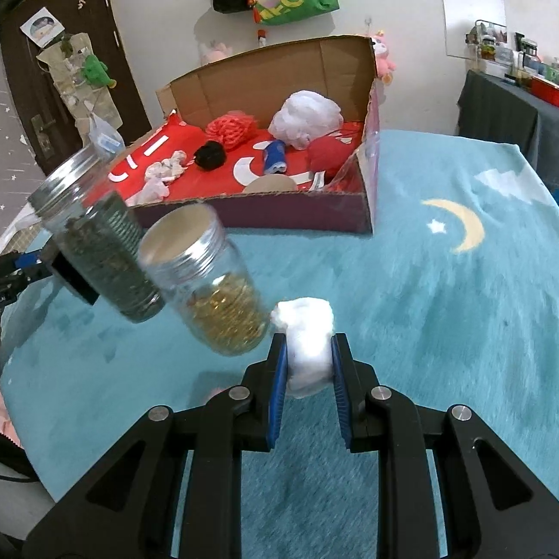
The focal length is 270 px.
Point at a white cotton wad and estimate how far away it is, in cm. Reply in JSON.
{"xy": [305, 321], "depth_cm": 11.7}
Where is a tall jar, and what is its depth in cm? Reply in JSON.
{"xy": [186, 253], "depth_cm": 9.3}
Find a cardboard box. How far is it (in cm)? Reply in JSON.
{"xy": [253, 82], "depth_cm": 32.8}
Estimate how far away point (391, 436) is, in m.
0.058
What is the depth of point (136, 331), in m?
0.169
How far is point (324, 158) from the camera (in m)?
0.228
